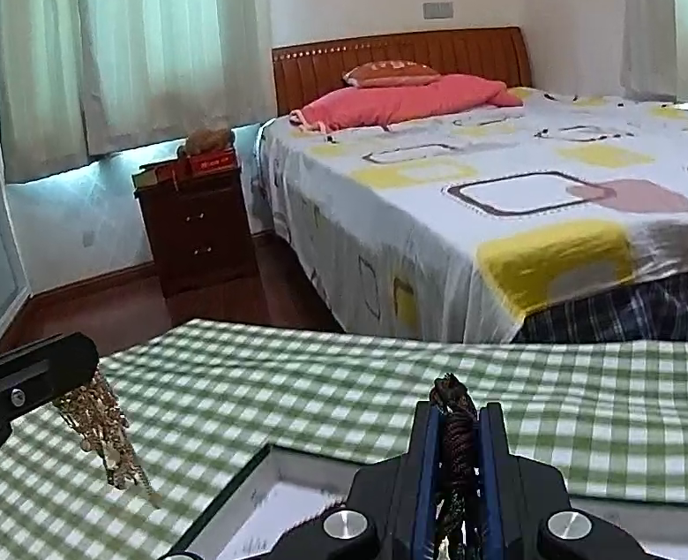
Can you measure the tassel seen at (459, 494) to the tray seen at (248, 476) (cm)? 31 cm.
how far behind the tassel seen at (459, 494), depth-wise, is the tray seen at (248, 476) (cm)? 28 cm.
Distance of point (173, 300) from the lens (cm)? 226 cm.
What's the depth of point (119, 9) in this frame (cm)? 210 cm.
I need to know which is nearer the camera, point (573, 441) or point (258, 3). Point (573, 441).
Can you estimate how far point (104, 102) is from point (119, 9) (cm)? 42 cm.
